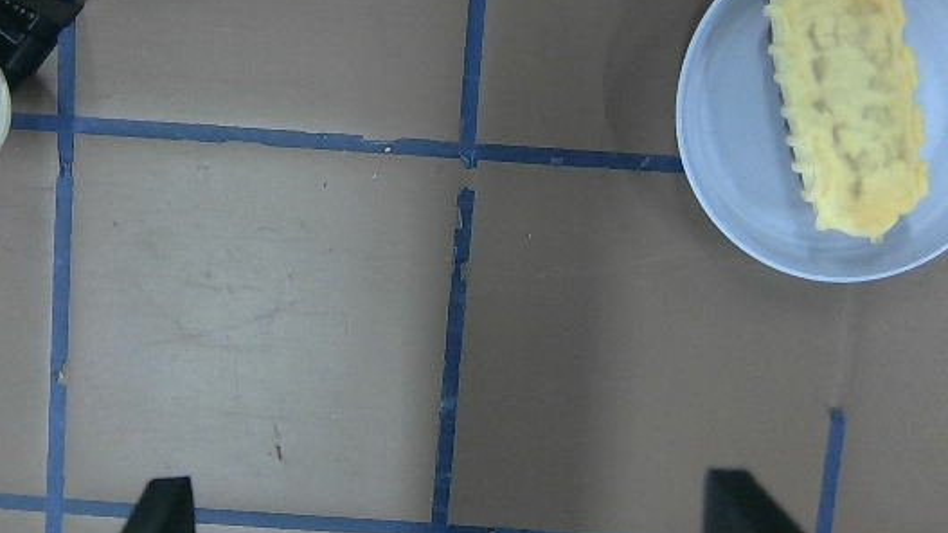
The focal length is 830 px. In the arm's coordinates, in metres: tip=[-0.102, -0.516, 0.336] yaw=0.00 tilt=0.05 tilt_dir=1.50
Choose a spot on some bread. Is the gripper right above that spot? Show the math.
Bread: pixel (842, 56)
Spot straight below the gripper: (400, 251)
Error right in the image ≈ 0.234 m
Error up in the image ≈ 0.105 m
Image right, in the arm's axes = (cos(yaw), sin(yaw)) = (cos(0.00), sin(0.00)) = (1.000, 0.000)
Image up, in the arm's axes = (-sin(yaw), cos(yaw)) = (0.000, 1.000)
Move = error right · image right + error up · image up = 0.234 · (1.000, 0.000) + 0.105 · (0.000, 1.000) = (0.234, 0.105) m
Target = tip + move = (-0.102, -0.516) + (0.234, 0.105) = (0.132, -0.411) m
Length of the move = √(0.234² + 0.105²) = 0.256 m
Lined up (within 0.02 m)? 0.256 ≥ 0.02, so no
